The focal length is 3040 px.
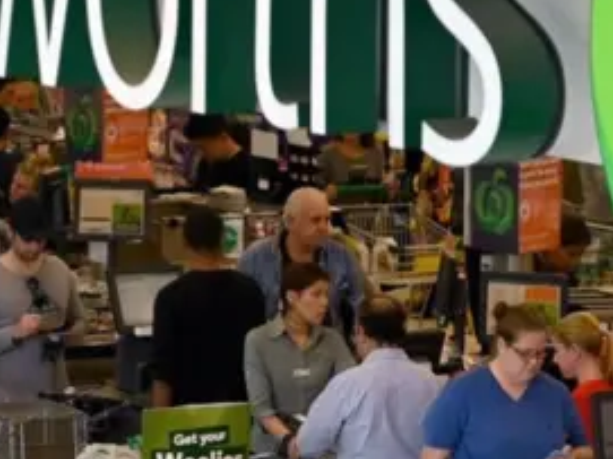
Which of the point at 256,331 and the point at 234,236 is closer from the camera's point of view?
the point at 256,331

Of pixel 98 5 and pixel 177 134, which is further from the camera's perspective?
pixel 177 134

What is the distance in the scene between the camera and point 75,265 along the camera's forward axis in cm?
1611

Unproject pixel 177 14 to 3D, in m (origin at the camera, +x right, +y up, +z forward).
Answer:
(-0.25, 0.42, 5.89)

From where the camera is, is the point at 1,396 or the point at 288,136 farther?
the point at 288,136

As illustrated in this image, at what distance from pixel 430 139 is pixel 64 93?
1427cm

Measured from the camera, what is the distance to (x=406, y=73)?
525 centimetres

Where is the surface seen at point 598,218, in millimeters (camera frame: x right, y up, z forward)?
(1535, 60, 15983)

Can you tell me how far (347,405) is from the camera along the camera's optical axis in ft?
32.0

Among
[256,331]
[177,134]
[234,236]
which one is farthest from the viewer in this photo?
[177,134]

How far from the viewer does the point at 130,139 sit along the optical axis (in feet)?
57.0

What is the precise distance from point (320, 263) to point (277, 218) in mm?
3845

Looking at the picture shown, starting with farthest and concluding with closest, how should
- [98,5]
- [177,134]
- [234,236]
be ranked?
[177,134] → [234,236] → [98,5]

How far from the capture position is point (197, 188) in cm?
1666

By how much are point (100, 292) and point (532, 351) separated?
6026mm

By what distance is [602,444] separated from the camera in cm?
1033

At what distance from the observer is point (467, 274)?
15054 mm

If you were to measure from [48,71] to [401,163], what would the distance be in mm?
11544

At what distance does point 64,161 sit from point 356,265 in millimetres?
7495

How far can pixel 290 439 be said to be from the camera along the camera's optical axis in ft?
33.4

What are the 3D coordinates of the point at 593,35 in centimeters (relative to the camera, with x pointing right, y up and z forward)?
(44, 30, 468)

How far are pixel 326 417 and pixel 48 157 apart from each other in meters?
9.82

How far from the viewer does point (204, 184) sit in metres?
16.7
